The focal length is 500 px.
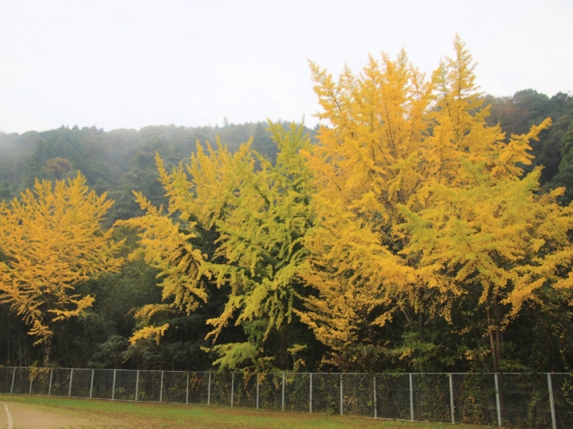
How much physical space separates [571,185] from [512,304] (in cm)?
3413

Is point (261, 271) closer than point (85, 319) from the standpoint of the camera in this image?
Yes

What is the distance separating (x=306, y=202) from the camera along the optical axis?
20136 millimetres

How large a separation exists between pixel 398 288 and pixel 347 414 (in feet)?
18.2

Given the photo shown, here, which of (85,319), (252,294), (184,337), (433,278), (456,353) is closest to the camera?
(433,278)

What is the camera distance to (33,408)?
19.8m

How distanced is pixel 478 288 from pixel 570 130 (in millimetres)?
39528

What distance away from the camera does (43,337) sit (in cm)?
3076

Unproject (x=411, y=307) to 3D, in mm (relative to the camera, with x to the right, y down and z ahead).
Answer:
(4452, 3334, 18008)

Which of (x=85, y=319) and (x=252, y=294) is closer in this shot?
(x=252, y=294)

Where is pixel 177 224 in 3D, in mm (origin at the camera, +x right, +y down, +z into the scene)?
(-4671, 450, 21554)

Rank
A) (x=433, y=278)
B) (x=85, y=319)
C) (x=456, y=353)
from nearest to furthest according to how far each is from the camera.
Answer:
(x=433, y=278) → (x=456, y=353) → (x=85, y=319)

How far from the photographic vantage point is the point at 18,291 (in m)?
29.0

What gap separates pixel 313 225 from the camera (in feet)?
68.1

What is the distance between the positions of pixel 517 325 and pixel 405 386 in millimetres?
4003

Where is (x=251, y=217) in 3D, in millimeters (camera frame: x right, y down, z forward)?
(-1384, 126, 19610)

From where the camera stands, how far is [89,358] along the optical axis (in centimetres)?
3012

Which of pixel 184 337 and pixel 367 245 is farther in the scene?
pixel 184 337

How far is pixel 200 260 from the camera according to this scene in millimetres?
21145

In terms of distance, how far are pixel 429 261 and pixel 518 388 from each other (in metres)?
4.18

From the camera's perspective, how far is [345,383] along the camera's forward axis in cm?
1828

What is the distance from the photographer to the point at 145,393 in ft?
82.3

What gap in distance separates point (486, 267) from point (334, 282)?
636 cm
